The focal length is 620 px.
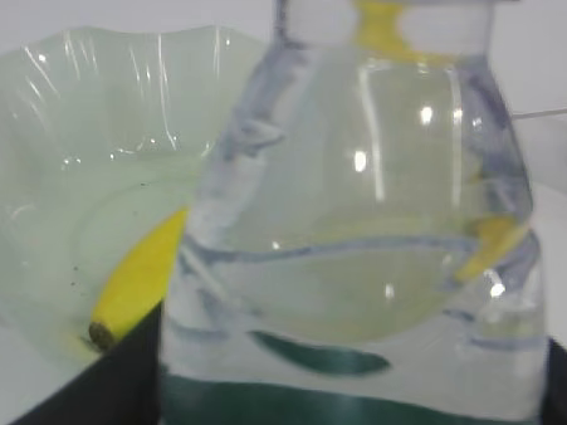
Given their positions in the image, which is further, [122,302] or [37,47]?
[37,47]

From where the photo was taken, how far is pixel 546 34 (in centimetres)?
53.0

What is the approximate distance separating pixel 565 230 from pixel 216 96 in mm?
193

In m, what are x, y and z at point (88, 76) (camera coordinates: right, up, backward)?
(-0.096, 0.068, -0.311)

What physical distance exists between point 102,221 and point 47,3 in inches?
11.29

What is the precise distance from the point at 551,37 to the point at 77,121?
1.371 ft

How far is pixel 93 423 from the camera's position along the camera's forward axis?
0.258 feet

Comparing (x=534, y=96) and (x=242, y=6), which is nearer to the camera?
(x=534, y=96)

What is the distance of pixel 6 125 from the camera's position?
11.17 inches

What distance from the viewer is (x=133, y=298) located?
0.217m

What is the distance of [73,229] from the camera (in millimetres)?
280

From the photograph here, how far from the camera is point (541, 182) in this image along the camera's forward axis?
33.9cm

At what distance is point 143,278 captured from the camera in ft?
0.725

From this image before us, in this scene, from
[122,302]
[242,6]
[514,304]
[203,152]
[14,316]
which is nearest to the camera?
[122,302]

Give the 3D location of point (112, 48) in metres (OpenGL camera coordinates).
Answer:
(-0.087, 0.084, -0.317)

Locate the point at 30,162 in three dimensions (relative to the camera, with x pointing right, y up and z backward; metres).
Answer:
(-0.115, 0.023, -0.291)

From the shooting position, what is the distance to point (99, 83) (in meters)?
0.314

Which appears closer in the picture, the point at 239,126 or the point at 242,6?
the point at 239,126

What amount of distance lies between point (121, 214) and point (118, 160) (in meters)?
0.038

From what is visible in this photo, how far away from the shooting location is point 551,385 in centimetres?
8.3

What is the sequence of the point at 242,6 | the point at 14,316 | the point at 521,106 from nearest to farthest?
the point at 14,316 < the point at 521,106 < the point at 242,6

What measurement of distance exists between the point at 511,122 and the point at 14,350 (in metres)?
0.310

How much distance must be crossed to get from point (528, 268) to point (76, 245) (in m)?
0.202
